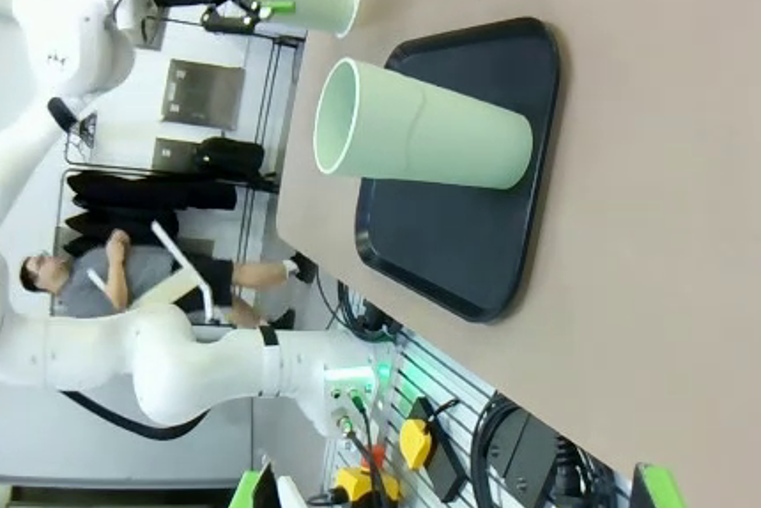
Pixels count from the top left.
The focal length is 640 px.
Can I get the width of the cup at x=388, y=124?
7.3 cm
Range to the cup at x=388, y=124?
43.1 cm
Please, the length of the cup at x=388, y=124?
17.3 cm
